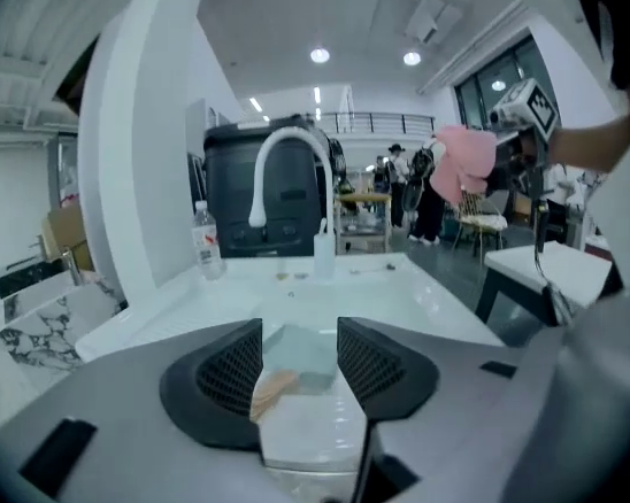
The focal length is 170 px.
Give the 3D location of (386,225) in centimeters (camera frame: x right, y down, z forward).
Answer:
(51.4, -17.8, 118.4)

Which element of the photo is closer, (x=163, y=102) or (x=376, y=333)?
(x=376, y=333)

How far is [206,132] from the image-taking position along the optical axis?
55.2 cm

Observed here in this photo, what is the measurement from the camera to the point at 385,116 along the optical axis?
187.58 inches

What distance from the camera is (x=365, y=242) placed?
124.3cm

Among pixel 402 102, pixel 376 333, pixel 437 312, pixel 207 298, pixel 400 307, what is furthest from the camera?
pixel 402 102

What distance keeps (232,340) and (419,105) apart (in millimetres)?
7840

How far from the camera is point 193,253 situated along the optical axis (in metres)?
0.56

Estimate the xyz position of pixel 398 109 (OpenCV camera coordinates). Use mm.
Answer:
(3024, -4853, 4600)

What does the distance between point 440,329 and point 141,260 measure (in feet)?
2.35

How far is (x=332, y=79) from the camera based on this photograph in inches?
154.21

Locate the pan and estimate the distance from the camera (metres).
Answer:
[305,349], 0.408 metres

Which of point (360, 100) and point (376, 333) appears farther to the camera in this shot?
point (360, 100)

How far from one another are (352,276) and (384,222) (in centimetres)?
87.9

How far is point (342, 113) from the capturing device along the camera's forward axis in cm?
472.9

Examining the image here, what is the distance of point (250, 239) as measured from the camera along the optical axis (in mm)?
761

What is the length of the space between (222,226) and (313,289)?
0.55 meters

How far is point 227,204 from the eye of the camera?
705 mm
